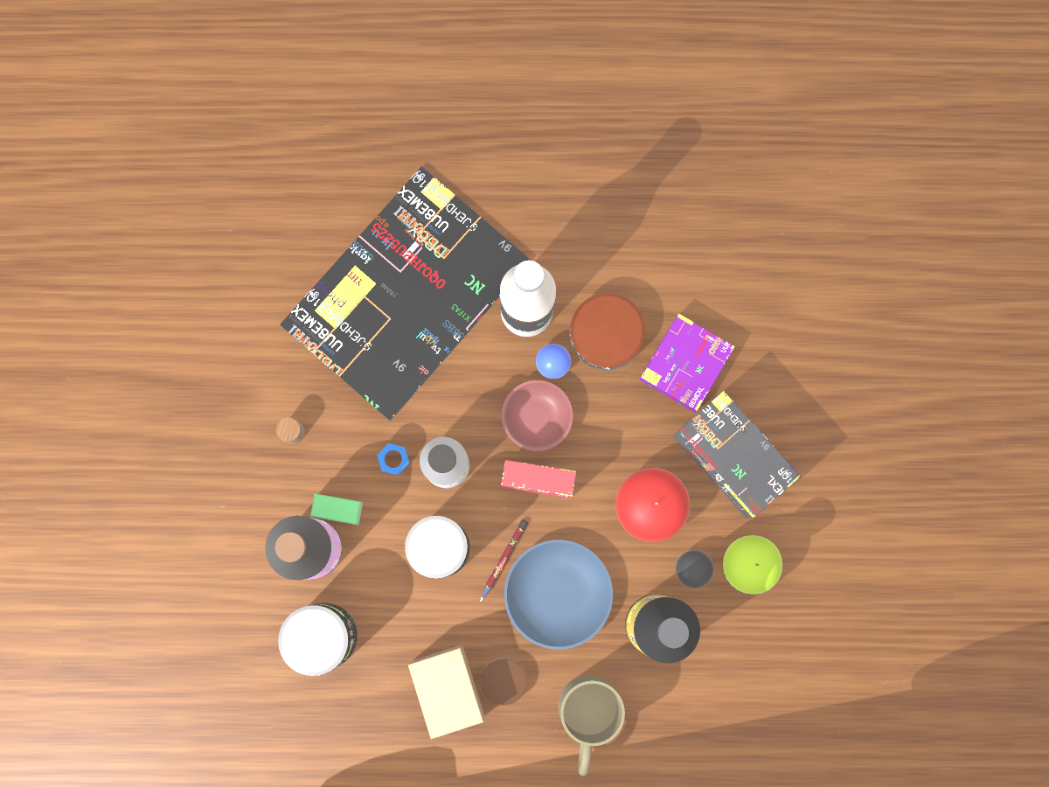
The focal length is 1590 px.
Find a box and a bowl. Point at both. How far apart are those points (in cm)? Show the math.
Box: at (538, 479), depth ≈ 173.6 cm
Bowl: at (558, 595), depth ≈ 179.5 cm
Offset across the image ≈ 13.5 cm
Depth offset = 179.5 - 173.6 = 5.9 cm
Total distance = sqrt(offset across the image^2 + depth offset^2) = sqrt(13.5^2 + 5.9^2) = 14.7 cm
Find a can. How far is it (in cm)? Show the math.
Position in the image: (437, 546)
Edges: (414, 525), (459, 569)
Apparent size = sqrt((459 - 414)^2 + (569 - 525)^2) = 63 px
Real size ≈ 6.7 cm
Depth = focal length * real size / apparent size = 1590 * 6.7 / 63 = 169.1 cm
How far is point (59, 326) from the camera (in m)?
1.83
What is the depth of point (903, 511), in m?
1.81
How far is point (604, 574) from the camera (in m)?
1.78
